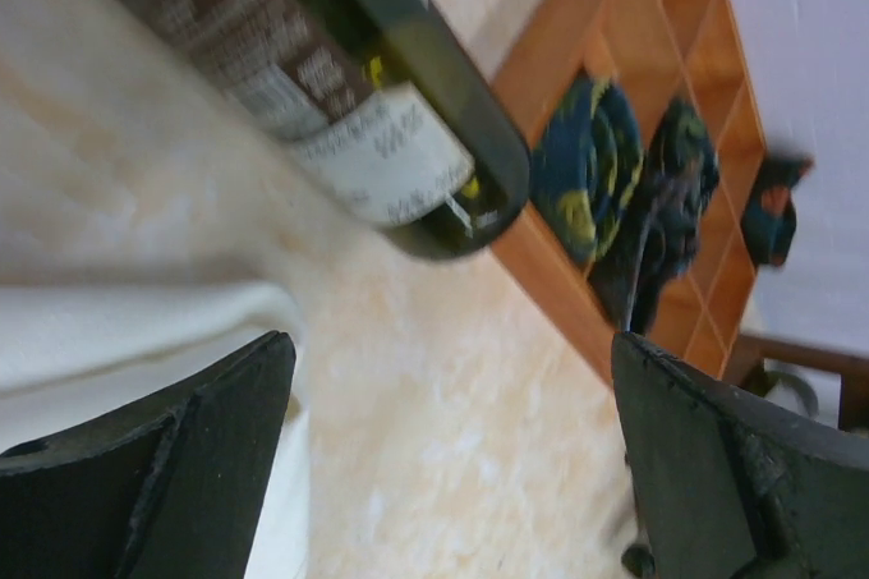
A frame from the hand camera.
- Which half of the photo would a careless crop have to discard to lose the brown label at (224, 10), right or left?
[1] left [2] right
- 1
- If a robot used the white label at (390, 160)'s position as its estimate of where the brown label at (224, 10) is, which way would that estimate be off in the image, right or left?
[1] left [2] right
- 2
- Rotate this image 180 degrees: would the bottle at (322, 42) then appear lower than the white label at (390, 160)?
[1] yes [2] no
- 1
